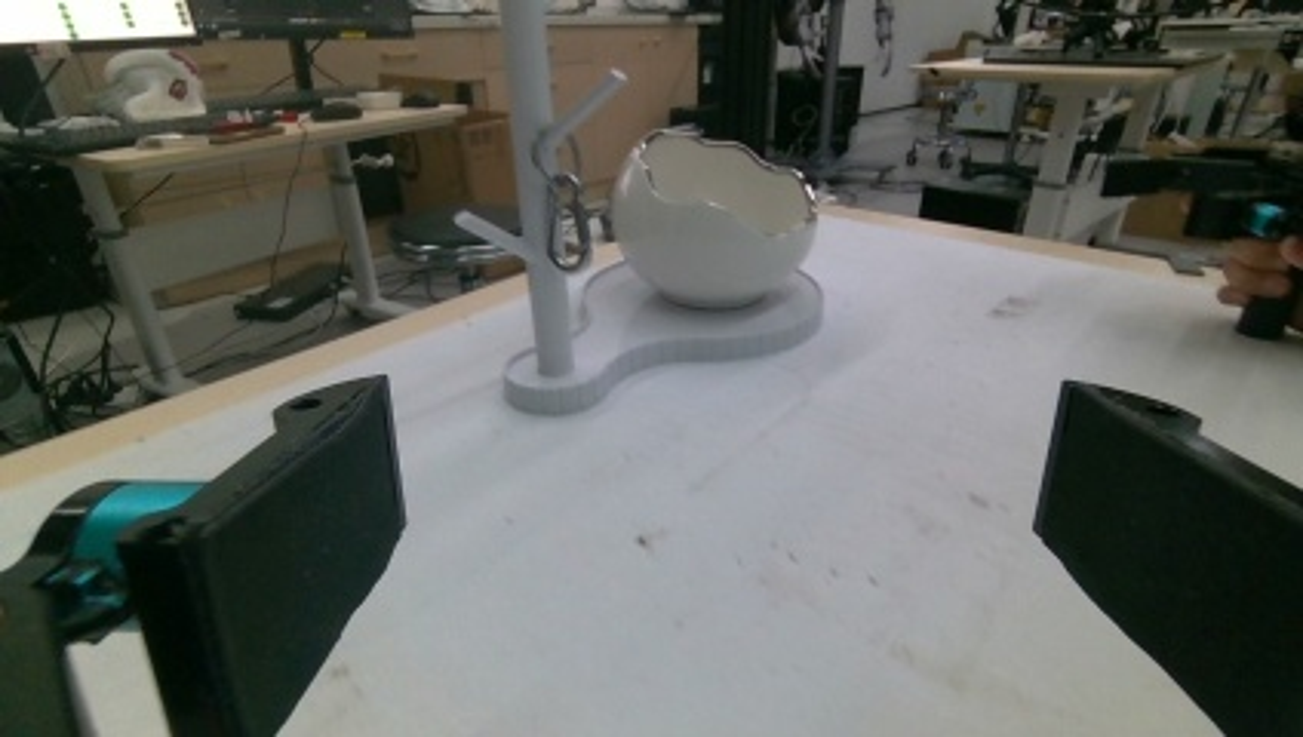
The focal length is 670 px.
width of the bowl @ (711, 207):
0.124 metres
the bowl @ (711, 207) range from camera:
0.382 metres
